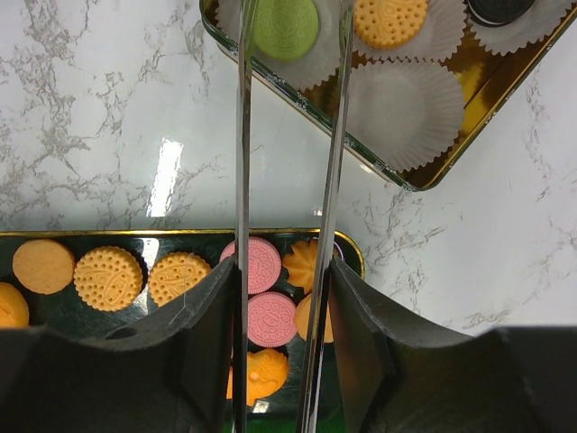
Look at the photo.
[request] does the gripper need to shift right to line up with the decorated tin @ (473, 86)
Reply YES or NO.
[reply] YES
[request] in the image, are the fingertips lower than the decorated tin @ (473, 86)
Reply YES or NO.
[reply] YES
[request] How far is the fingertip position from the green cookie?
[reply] 6.4 in
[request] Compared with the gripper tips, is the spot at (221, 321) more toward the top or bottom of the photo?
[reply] bottom
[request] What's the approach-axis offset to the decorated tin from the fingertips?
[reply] 4.8 in
